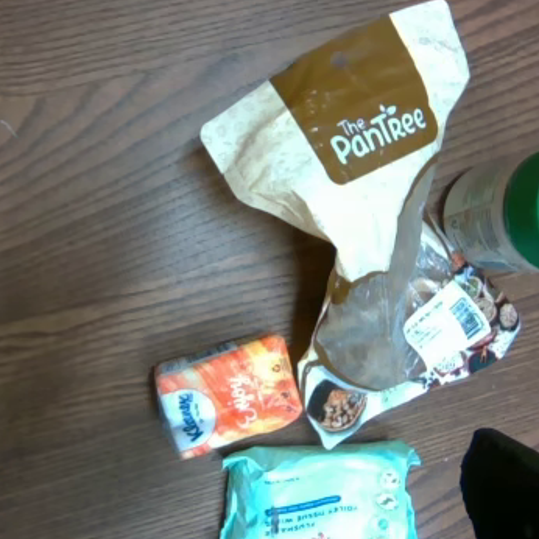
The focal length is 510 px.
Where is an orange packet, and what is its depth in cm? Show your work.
Position in the image: (226, 391)
Edge pixels: (162, 415), (292, 374)
Size in the image = sqrt((292 - 162)^2 + (415 - 374)^2) = 136 px
Actual size: about 7.6 cm
Depth = focal length * actual size / size in the image = 510 * 7.6 / 136 = 28.5 cm
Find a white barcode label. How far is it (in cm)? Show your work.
Position in the image: (447, 324)
Edge pixels: (427, 304), (462, 348)
Size in the image = sqrt((462 - 427)^2 + (348 - 304)^2) = 56 px
Actual size: about 3.3 cm
Depth = focal length * actual size / size in the image = 510 * 3.3 / 56 = 30.1 cm
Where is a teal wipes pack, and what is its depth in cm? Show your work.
Position in the image: (313, 497)
Edge pixels: (226, 495), (407, 495)
Size in the image = 407 - 226 = 181 px
Actual size: about 10.7 cm
Depth = focal length * actual size / size in the image = 510 * 10.7 / 181 = 30.1 cm
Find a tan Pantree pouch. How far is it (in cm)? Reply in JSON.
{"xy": [323, 145], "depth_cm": 23.5}
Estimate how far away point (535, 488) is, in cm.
7.5
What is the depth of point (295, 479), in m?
0.287
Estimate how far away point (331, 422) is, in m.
0.299
